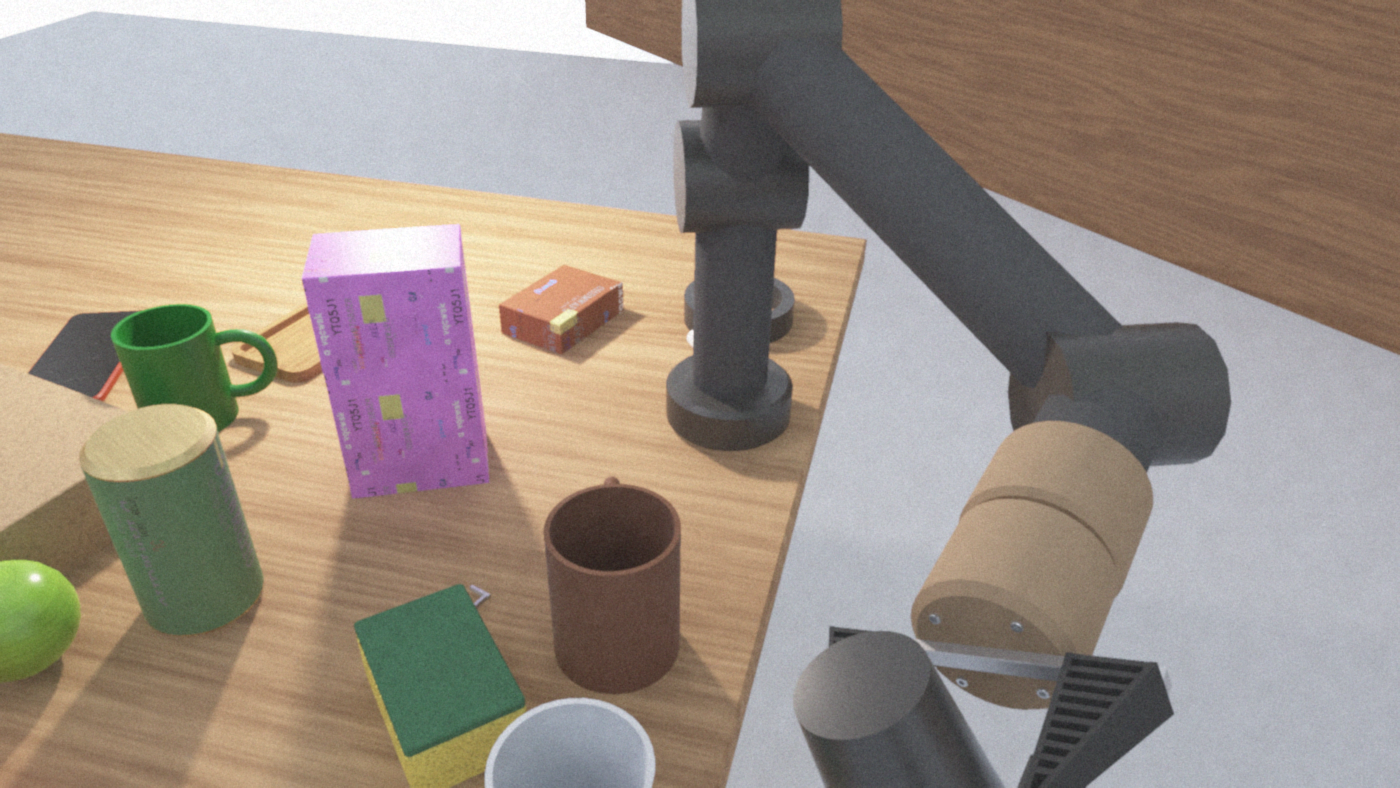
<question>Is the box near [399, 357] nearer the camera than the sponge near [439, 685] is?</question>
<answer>no</answer>
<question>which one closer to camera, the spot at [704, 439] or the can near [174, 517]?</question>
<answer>the can near [174, 517]</answer>
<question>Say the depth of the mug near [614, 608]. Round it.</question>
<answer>0.50 m</answer>
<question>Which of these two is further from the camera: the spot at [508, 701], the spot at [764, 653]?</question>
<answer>the spot at [764, 653]</answer>
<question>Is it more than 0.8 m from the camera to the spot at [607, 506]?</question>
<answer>no</answer>
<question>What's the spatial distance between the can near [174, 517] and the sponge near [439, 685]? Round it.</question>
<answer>0.17 m</answer>
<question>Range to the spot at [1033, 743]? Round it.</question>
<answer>1.62 m</answer>
